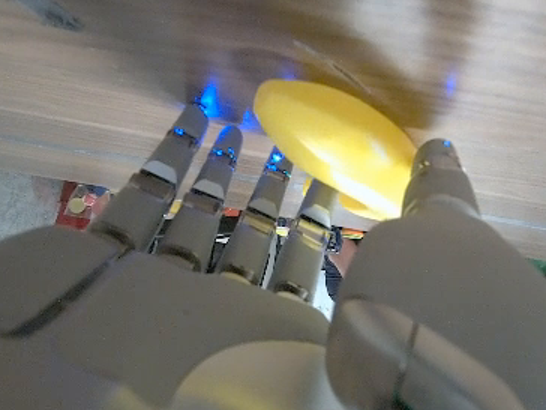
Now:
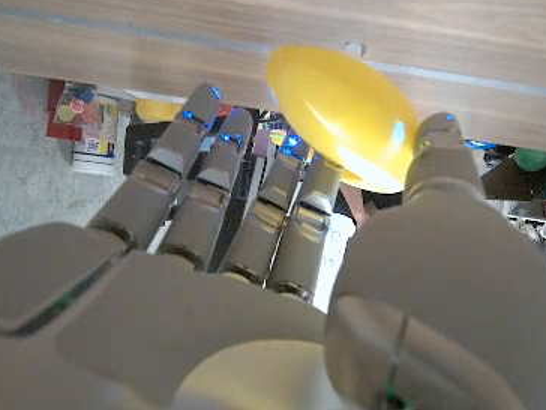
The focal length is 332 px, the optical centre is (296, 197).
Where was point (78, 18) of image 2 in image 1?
[102, 149]
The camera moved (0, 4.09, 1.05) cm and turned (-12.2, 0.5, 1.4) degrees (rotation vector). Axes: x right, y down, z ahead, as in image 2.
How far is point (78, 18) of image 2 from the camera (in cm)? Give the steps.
In image 1: (102, 149)
Lens distortion: small, but non-square pixels can throw off triangulation
Estimated depth ≈ 29.5 cm
